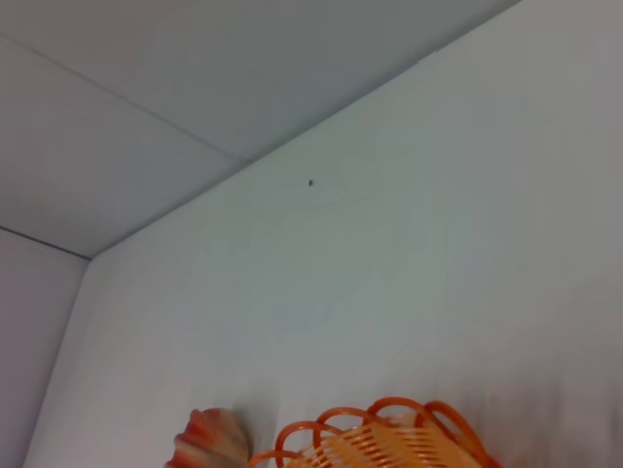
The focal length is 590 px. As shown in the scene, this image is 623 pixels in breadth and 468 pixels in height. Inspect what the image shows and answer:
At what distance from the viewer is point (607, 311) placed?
9.31 inches

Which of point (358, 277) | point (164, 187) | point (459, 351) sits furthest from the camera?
point (164, 187)

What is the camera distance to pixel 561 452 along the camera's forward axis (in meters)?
0.230

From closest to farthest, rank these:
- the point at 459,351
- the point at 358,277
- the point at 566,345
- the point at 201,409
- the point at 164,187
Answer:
the point at 566,345 → the point at 459,351 → the point at 358,277 → the point at 201,409 → the point at 164,187

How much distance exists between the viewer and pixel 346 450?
273 mm

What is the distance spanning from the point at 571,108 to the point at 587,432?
151 millimetres

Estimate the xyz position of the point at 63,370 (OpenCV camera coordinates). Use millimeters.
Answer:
(-332, 176, 778)

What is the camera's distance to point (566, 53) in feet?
0.998

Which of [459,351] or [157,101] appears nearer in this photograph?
[459,351]

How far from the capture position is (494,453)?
0.251 metres

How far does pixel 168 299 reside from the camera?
1.940ft

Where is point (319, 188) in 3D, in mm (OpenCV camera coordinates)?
(1, -35, 443)

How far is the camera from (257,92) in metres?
0.465

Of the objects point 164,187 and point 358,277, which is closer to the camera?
point 358,277

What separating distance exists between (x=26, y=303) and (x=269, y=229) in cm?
50.6

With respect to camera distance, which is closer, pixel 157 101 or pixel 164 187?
pixel 157 101

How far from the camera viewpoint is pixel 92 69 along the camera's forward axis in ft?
1.548

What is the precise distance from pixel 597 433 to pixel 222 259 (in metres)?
0.365

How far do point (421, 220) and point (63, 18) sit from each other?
0.964ft

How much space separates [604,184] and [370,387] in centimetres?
15.6

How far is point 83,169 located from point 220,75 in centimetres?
24.9

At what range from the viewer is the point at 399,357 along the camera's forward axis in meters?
0.314

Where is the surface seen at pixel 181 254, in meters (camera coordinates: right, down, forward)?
(-0.141, 0.021, 0.610)
